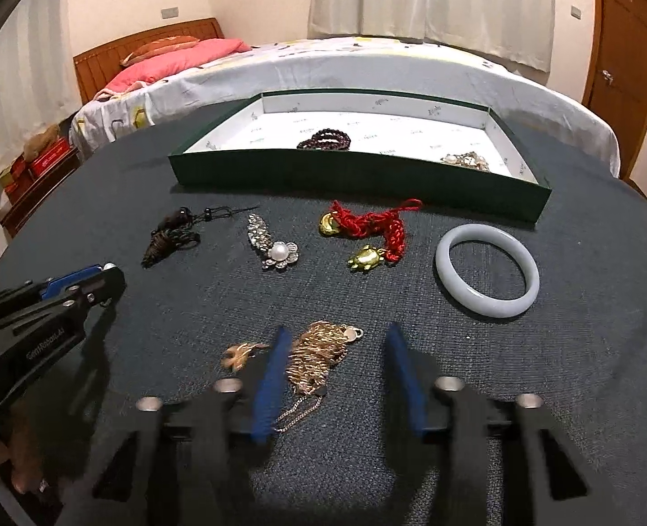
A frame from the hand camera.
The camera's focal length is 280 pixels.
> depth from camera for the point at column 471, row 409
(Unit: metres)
0.059 m
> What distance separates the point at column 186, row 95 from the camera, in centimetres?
60.7 cm
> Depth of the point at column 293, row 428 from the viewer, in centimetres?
9.9 cm
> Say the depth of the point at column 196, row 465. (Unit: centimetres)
4.5 cm
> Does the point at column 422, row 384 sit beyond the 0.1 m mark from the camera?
no
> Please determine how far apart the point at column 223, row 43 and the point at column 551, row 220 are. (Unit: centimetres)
174.9 cm
